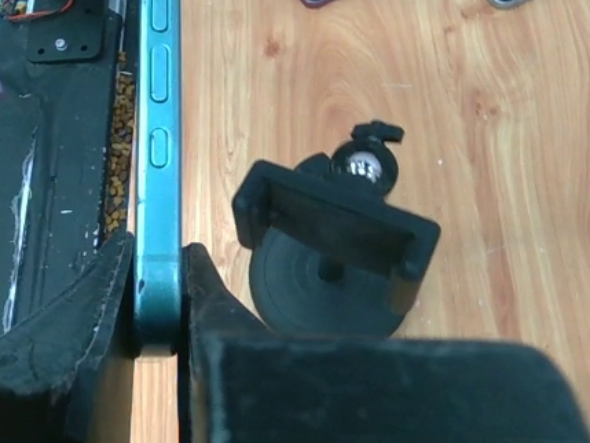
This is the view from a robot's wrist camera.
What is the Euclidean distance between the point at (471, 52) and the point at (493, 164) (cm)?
Approx. 9.5 cm.
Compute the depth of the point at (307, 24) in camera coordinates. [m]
Approx. 0.501 m.
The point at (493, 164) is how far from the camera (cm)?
Approx. 46.2 cm.
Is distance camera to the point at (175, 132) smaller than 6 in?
Yes.
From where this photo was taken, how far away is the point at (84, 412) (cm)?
Approx. 6.7 cm.
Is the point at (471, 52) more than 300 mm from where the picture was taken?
Yes.
